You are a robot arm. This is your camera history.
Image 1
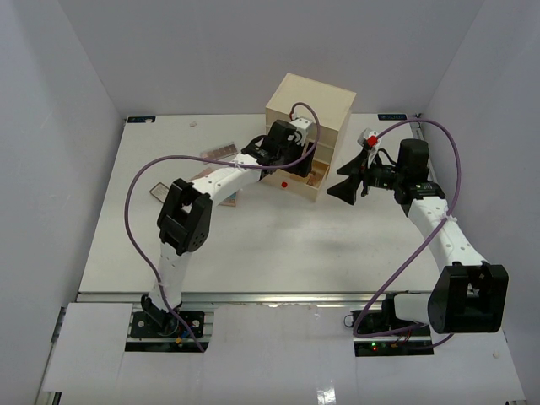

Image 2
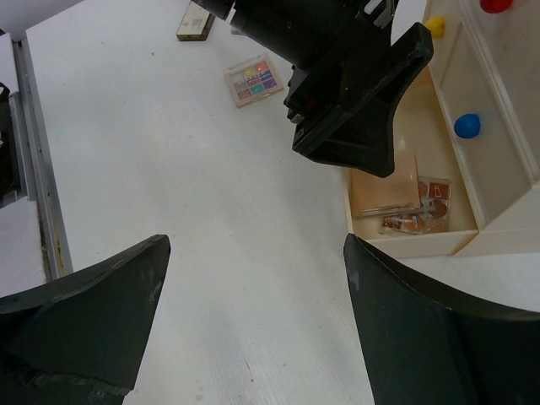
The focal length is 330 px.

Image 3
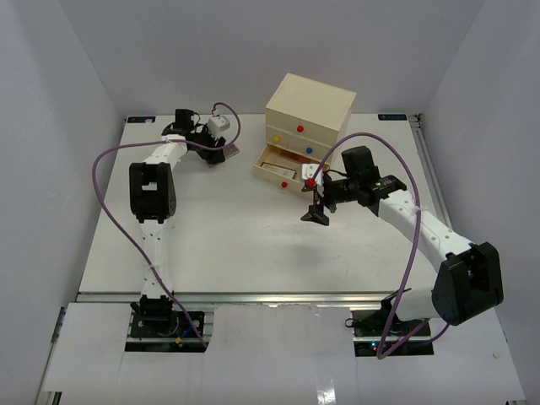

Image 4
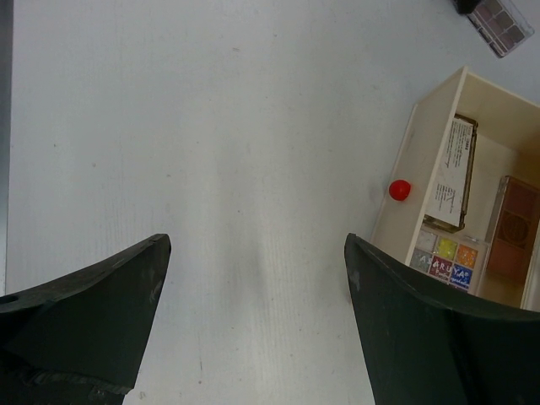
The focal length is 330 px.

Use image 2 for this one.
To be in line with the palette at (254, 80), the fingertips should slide 2 centimeters left.
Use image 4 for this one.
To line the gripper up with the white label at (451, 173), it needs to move 18 centimeters right.
